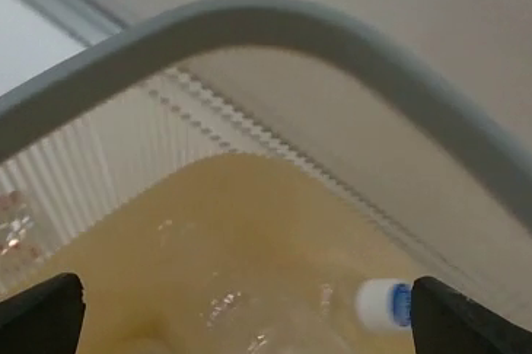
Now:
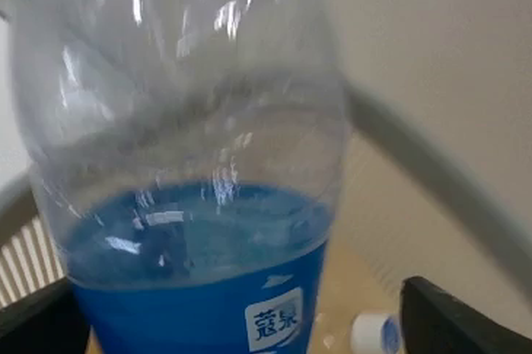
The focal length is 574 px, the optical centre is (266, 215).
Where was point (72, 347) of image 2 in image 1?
on the gripper
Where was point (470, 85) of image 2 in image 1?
[490, 4]
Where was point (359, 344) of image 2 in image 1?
[364, 309]
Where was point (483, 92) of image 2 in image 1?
[506, 12]
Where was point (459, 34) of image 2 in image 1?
out of view
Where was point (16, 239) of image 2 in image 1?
out of view
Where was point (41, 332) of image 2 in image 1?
on the gripper
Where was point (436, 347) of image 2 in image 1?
on the gripper
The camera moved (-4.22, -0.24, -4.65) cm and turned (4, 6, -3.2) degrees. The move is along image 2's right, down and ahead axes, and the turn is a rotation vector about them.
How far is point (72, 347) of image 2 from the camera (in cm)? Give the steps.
Match in image 1: it moves with the camera, so can't triangulate
Depth by eye ≈ 13.6 cm
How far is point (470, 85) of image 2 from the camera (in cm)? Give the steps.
Match in image 1: (490, 4)
Lens distortion: small
Corrected for the turn = (490, 4) rotated by (-4, -6, 3.2) degrees = (429, 65)
Shift in x = 429 - 470 = -41 px
Pixels from centre = 429 - 266 = 163 px
Depth = (focal length * move right - pixels from centre * move ahead) / shift = (574 * (-4.22) - 163 * (-4.65)) / (-41) = (-2422.28 - (-757.95)) / (-41) = -1664.33 / (-41) = 40.6 cm
